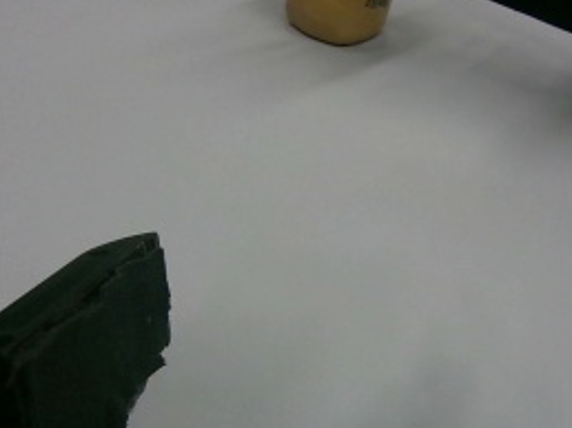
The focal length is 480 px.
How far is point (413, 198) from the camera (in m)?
0.249
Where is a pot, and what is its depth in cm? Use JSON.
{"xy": [340, 5], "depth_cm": 33.8}
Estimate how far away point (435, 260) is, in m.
0.219
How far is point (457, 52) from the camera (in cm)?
40.0
